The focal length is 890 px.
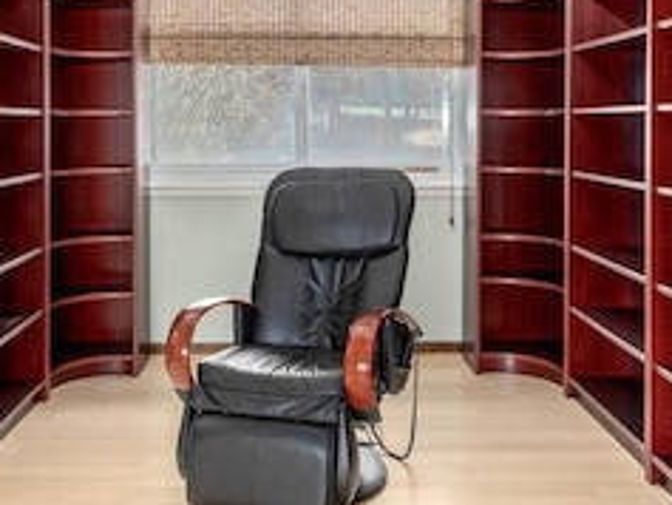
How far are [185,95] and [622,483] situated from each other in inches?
112

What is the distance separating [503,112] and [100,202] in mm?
2033

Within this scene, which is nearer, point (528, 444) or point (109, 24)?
point (528, 444)

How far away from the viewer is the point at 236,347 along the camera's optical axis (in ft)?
10.3

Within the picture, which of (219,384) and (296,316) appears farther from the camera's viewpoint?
(296,316)

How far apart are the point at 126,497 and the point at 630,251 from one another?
2272 mm

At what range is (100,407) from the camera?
3.85 m

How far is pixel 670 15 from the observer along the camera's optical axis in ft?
9.61

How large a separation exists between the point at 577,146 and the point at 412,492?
1.65 metres

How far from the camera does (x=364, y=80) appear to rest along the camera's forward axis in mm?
4724

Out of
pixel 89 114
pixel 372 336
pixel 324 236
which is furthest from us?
pixel 89 114

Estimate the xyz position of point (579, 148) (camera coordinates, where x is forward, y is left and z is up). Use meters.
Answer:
(3.83, -1.04, 0.45)

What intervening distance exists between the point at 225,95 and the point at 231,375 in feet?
7.68

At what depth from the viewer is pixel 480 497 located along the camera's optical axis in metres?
2.99

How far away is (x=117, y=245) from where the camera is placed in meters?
4.37

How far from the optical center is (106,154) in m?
4.39

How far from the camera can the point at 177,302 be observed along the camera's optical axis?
15.3ft

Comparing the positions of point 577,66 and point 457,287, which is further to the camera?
point 457,287

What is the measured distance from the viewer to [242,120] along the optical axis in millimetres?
4729

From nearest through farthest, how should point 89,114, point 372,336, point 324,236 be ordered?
point 372,336 < point 324,236 < point 89,114

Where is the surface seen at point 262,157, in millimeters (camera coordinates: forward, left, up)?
(4760, 403, 521)

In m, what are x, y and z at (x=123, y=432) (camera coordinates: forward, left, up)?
(3.54, 0.83, -0.68)

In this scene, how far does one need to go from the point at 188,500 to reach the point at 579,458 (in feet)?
4.71
